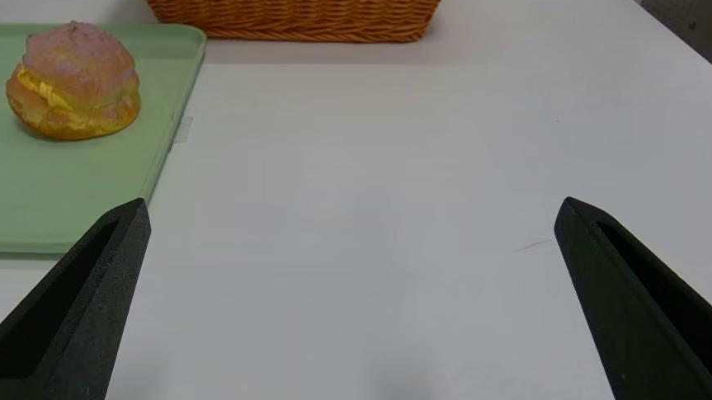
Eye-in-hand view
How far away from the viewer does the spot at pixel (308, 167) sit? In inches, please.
12.6
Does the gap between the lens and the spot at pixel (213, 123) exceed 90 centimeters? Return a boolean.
False
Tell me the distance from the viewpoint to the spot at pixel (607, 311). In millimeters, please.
101
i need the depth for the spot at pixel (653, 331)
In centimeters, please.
8.6
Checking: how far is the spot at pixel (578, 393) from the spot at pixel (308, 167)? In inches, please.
7.2
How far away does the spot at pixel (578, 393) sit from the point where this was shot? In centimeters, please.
21.3
